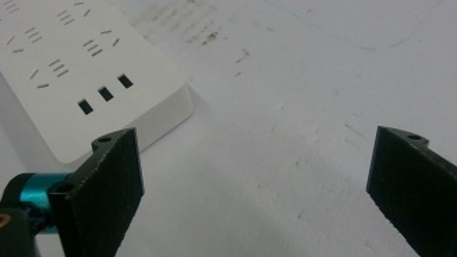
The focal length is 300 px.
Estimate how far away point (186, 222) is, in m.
0.17
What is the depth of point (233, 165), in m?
0.19
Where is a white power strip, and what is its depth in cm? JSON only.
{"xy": [95, 83], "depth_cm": 18.5}
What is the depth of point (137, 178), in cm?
11.2
